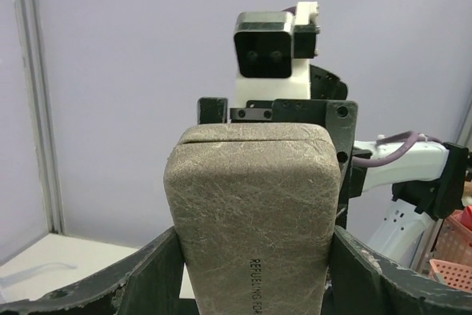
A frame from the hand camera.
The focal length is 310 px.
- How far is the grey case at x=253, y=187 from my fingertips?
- roughly 4.4 centimeters
